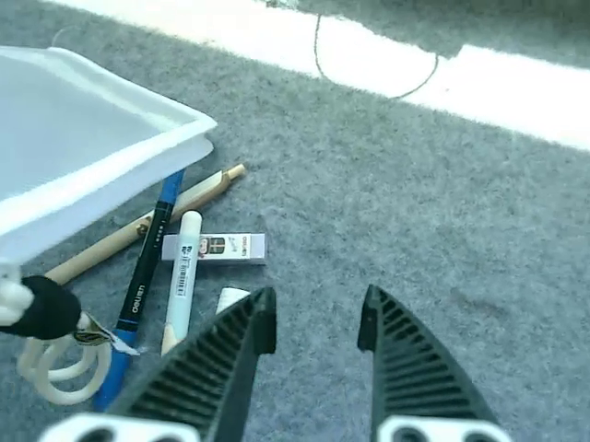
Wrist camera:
**Depth-wise, which is further back, the blue pen at (x=148, y=267) or the spot at pixel (x=184, y=68)?**
spot at pixel (x=184, y=68)

**How much farther than the spot at pixel (x=416, y=401) is the spot at pixel (x=187, y=229) from the camera? (Unit: millimetres) Digits only.**
152

**Tell me the distance between the camera and the spot at pixel (x=506, y=22). (Unit: millimetres) Digits only.**
332

**camera to the spot at pixel (x=387, y=164) distance pls
(Unit: millimetres) Digits only.**
282

